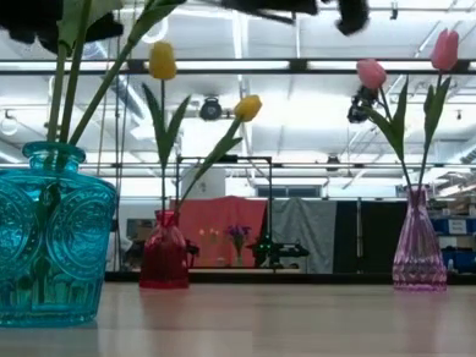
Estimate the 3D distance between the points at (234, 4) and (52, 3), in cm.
16.4
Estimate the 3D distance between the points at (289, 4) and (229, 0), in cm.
5.2
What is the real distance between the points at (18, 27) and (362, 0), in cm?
29.3
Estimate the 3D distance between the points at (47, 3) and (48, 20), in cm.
1.6
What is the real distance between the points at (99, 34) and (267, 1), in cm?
19.1
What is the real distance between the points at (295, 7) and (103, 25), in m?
0.18
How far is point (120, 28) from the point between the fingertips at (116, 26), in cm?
1.8
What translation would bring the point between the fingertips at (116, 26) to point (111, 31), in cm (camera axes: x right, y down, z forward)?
-1.1, -0.3, 1.7
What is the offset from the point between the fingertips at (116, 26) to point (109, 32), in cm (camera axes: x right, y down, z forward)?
-1.3, -0.2, 1.7
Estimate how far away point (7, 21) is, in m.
0.37
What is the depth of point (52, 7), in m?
0.35
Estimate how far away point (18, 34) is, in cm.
39.3
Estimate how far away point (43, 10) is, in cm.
35.3
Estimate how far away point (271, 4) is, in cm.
32.6
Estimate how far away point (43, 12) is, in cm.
35.2
